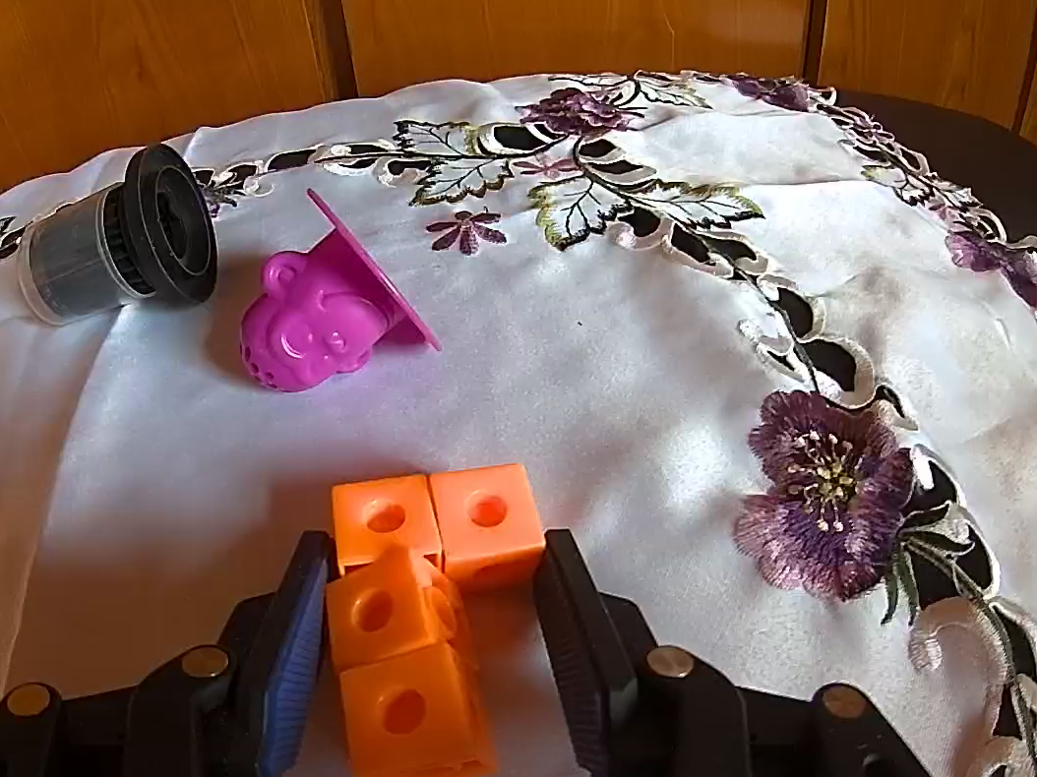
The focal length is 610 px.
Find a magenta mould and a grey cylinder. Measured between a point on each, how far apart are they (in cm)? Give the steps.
Magenta mould: at (321, 326), depth ~ 14.8 cm
Grey cylinder: at (119, 252), depth ~ 17.4 cm
Gap across the image ~ 8.0 cm
Depth gap = 17.4 - 14.8 = 2.6 cm
Distance = sqrt(gap across the image**2 + depth gap**2) = sqrt(8.0**2 + 2.6**2) = 8.4 cm
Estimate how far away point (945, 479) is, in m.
0.116
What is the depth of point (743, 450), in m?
0.135
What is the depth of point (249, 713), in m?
0.068
